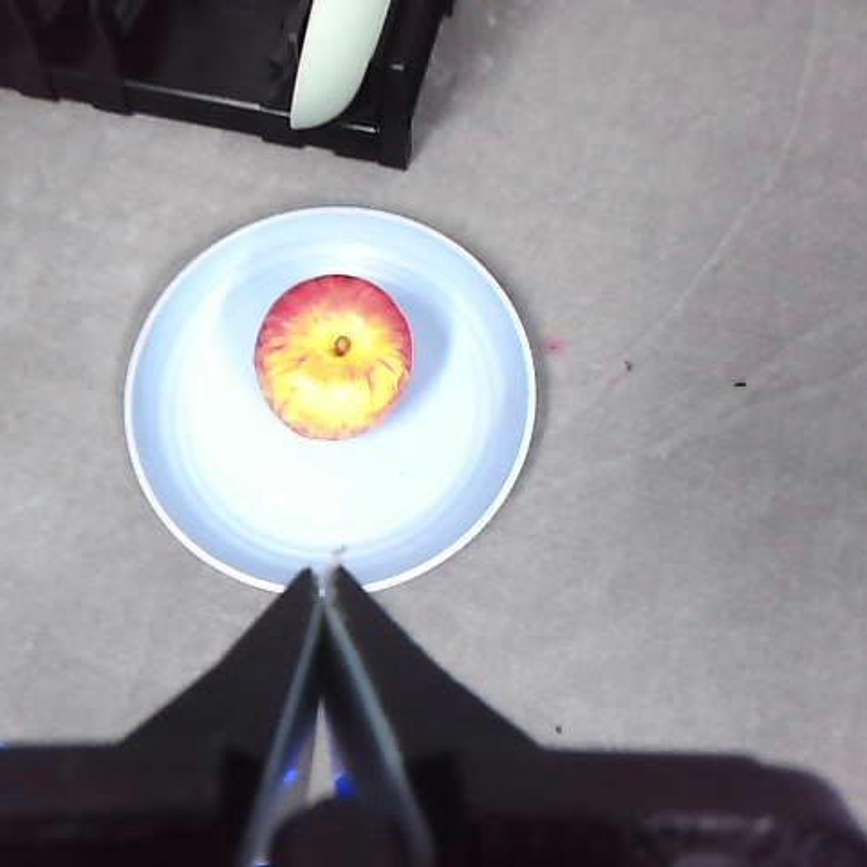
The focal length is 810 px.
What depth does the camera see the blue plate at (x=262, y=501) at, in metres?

0.406 m

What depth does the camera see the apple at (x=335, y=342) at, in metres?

0.355 m

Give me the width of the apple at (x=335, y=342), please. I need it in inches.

2.8 in

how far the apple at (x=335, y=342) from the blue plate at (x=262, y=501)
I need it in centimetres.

9.6 cm

